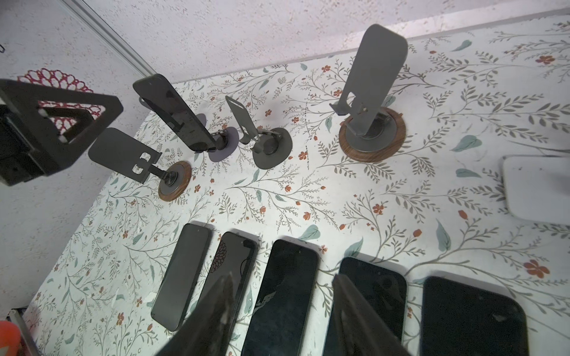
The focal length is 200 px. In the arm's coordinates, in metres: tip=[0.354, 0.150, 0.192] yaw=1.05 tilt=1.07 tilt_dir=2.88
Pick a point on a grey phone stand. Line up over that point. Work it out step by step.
Grey phone stand: pixel (115, 151)
Spot straight below the gripper: (344, 295)
Offset right in the image ≈ -0.368 m
Offset up in the image ≈ 0.224 m
Image right, in the arm's axes = (cos(yaw), sin(yaw)) = (cos(1.05), sin(1.05)) = (0.498, 0.867)
Image up, in the arm's axes = (-sin(yaw), cos(yaw)) = (-0.867, 0.498)
Move = offset right × image right + offset up × image up = -0.368 × (0.498, 0.867) + 0.224 × (-0.867, 0.498) = (-0.377, -0.208) m
Target = tip + move = (0.354, 0.150) + (-0.377, -0.208) = (-0.023, -0.058) m
Length of the move = √((-0.377)² + (-0.208)²) = 0.431 m
Lined up before moving (within 0.02 m)? 0.431 ≥ 0.02, so no
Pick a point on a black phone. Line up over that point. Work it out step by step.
Black phone: pixel (187, 260)
Spot straight below the gripper: (344, 295)
Offset right in the image ≈ -0.260 m
Offset up in the image ≈ 0.053 m
Image right, in the arm's axes = (cos(yaw), sin(yaw)) = (cos(1.05), sin(1.05)) = (0.498, 0.867)
Image up, in the arm's axes = (-sin(yaw), cos(yaw)) = (-0.867, 0.498)
Move = offset right × image right + offset up × image up = -0.260 × (0.498, 0.867) + 0.053 × (-0.867, 0.498) = (-0.175, -0.199) m
Target = tip + move = (0.354, 0.150) + (-0.175, -0.199) = (0.179, -0.049) m
Length of the move = √((-0.175)² + (-0.199)²) = 0.265 m
Lined up before moving (within 0.02 m)? 0.265 ≥ 0.02, so no
